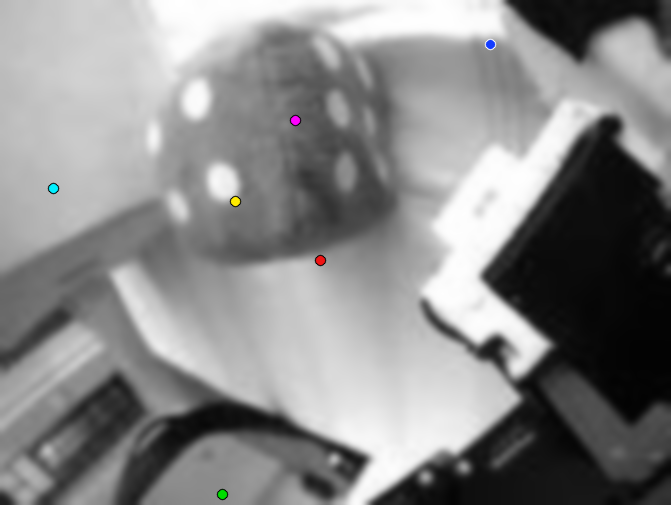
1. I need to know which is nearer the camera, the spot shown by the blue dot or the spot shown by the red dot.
spot shown by the blue dot
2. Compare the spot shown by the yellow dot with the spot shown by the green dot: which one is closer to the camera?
spot shown by the yellow dot
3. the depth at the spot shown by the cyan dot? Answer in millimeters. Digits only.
114
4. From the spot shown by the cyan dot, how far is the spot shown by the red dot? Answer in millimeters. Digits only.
141
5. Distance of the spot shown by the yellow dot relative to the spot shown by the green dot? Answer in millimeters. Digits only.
3770
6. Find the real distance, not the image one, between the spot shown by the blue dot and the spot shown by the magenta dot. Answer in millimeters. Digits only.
77
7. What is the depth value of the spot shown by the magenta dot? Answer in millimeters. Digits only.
75
